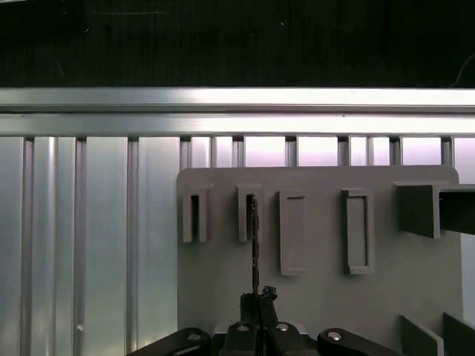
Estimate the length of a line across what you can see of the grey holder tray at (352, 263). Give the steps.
Real size: about 20.7 cm
Edge pixels: (178, 260), (460, 260)
Apparent size = 460 - 178 = 282 px
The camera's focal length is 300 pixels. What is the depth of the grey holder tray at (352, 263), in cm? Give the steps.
Depth = focal length * real size / apparent size = 300 * 20.7 / 282 = 22.0 cm
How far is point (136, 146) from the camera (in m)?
0.222
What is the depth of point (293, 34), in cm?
100.5
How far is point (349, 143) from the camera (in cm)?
22.1
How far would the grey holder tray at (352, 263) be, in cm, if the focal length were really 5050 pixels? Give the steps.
Depth = focal length * real size / apparent size = 5050 * 20.7 / 282 = 370.7 cm
